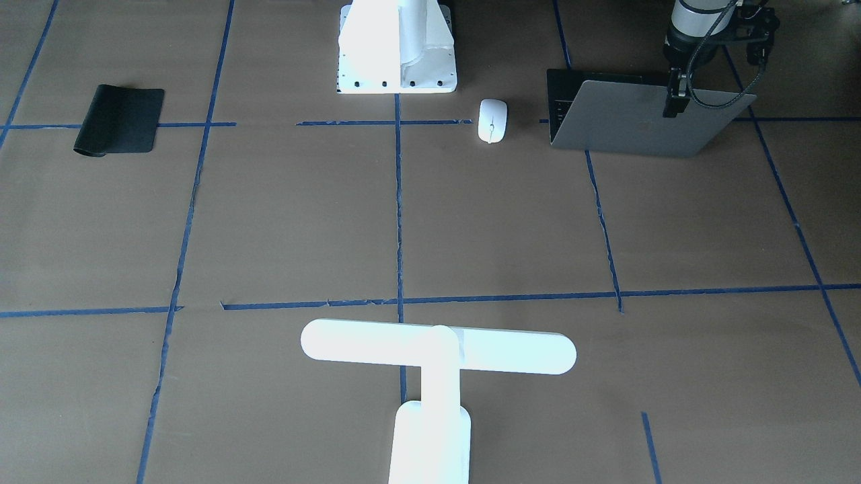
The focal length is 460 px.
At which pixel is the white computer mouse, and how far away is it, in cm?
(492, 128), 97.2 cm
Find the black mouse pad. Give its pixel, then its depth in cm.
(142, 107), 98.2 cm
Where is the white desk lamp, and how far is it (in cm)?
(432, 435), 42.5 cm
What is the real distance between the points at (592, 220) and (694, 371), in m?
0.322
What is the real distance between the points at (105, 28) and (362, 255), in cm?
83.6
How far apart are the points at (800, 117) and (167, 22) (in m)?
1.474
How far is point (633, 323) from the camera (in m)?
0.839
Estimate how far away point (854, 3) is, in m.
1.183
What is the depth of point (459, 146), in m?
0.976
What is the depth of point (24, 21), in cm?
106.5
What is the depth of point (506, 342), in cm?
46.7
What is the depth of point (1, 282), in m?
0.815
